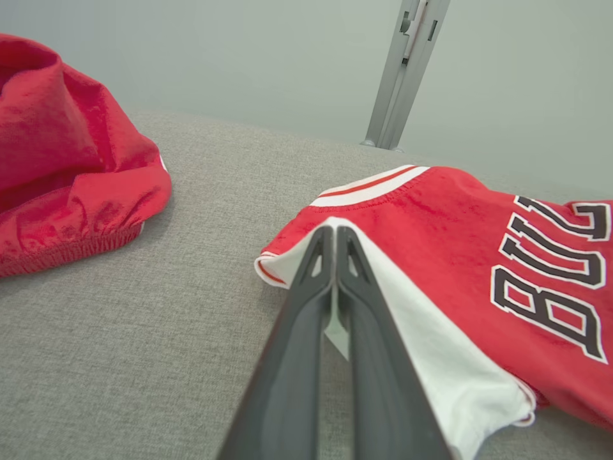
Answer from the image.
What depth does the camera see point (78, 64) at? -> I'd say 26.1 in.
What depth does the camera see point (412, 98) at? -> I'd say 25.7 in.
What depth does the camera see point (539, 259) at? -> I'd say 7.3 in.
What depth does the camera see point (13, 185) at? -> I'd say 7.1 in.
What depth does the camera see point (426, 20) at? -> I'd say 21.8 in.
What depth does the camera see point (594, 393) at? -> I'd say 5.7 in.
